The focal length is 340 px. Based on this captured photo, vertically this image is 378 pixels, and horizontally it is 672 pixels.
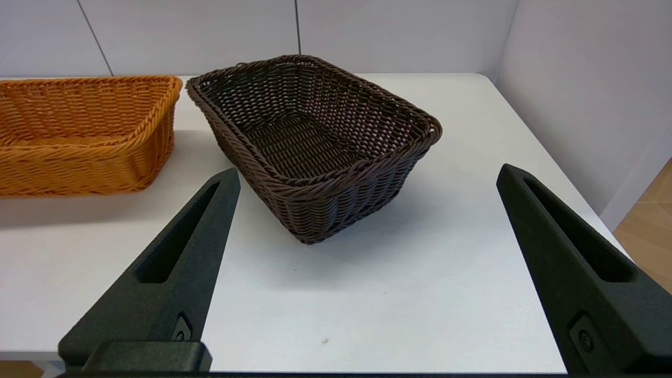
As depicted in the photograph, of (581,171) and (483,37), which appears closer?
(581,171)

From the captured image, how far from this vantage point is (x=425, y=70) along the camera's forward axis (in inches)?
27.97

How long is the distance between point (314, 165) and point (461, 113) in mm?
294

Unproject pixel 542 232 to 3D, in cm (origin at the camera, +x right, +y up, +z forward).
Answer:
(5.7, -1.2, 9.4)

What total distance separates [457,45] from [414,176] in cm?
37.9

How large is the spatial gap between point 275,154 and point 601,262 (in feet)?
1.373

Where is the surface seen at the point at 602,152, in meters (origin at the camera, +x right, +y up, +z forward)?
(0.325, 0.047, 0.411)

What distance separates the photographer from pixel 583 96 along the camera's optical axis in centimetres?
44.7

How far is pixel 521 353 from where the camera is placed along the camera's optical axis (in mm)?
265

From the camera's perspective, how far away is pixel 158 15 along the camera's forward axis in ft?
2.130

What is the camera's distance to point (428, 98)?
633 mm

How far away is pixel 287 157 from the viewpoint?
1.513ft

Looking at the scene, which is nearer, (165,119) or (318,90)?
(165,119)

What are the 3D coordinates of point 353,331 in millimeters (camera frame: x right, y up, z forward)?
(14, -117, 284)

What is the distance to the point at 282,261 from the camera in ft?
1.124

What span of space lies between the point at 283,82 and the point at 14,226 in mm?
383

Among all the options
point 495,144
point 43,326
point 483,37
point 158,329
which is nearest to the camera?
point 158,329

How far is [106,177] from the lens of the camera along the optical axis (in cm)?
40.7

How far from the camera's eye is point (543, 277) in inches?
3.69

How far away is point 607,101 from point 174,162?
569mm

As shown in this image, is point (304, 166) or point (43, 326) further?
point (304, 166)

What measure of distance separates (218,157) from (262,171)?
0.218 meters

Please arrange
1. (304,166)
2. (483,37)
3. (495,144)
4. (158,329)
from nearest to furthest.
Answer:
(158,329) → (304,166) → (495,144) → (483,37)
